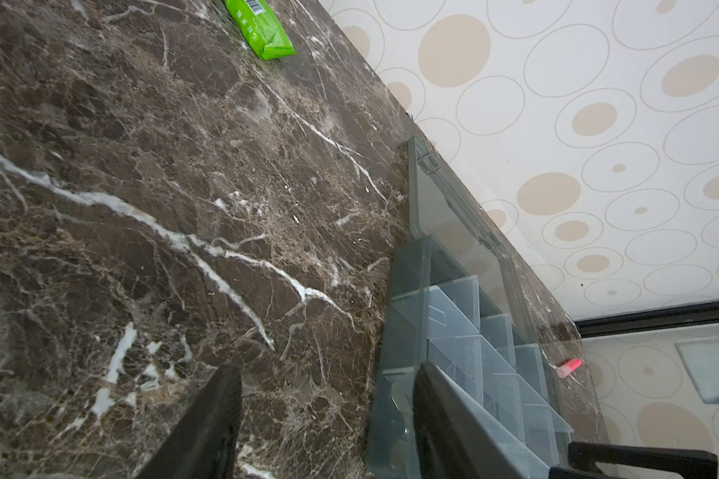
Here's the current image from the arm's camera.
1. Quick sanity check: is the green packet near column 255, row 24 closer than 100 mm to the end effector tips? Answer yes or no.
No.
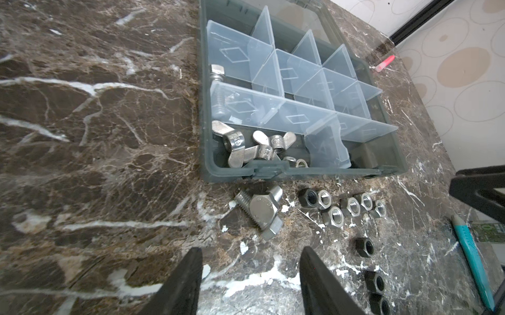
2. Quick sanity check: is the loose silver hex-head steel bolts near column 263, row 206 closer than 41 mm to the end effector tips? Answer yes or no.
No.
